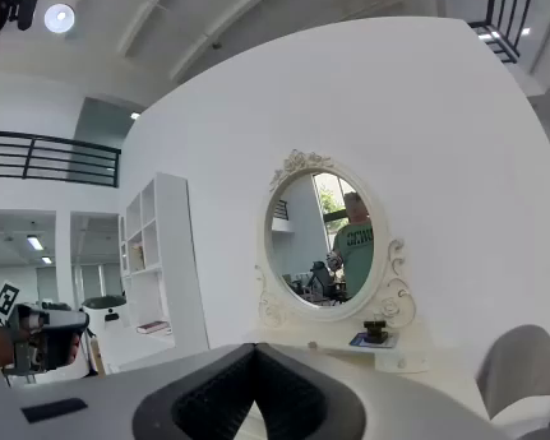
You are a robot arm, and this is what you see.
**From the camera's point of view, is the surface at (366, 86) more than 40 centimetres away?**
Yes

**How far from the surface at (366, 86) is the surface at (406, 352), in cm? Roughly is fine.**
100

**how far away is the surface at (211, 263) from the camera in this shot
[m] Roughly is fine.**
1.13

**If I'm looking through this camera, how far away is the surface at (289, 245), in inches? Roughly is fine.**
34

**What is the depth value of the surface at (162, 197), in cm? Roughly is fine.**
120

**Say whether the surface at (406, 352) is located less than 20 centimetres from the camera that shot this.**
No

